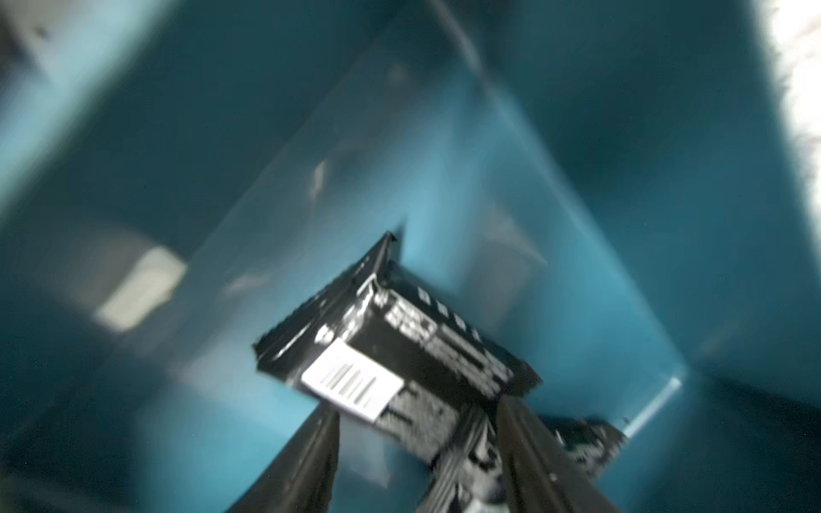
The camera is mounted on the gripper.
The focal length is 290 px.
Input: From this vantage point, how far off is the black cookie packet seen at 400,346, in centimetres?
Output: 9.2 cm.
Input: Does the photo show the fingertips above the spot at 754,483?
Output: Yes.
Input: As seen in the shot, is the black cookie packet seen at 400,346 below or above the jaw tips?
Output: Above.
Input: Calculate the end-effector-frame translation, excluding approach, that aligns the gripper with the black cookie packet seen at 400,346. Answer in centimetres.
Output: Left by 0.5 cm; up by 2.2 cm.
